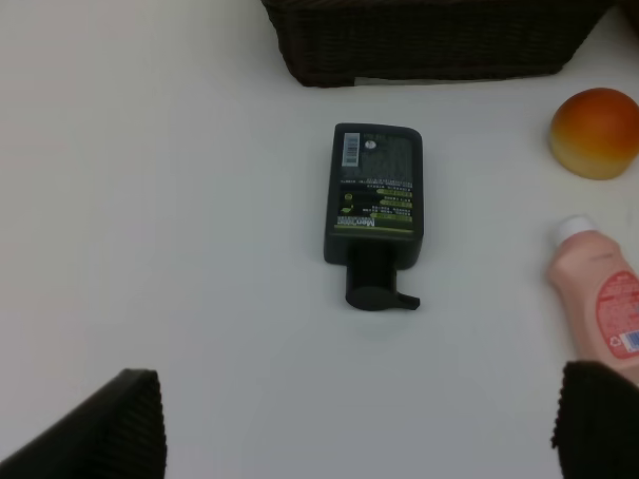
(1) how far in front of the tool tip is the dark basket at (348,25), along the approach
A. 25 cm
B. 39 cm
C. 59 cm
D. 90 cm
Solution: B
(2) How far must the end effector move forward until its tips are level with the small pink bottle?
A. 41 cm
B. 6 cm
C. 22 cm
D. 12 cm
Solution: C
(3) Which way should the end effector shift to line up with the small pink bottle, left or right?
A. right
B. left
Solution: A
(4) vertical offset, wrist-cam image, gripper line to the dark basket
A. up 3 cm
B. down 3 cm
Solution: A
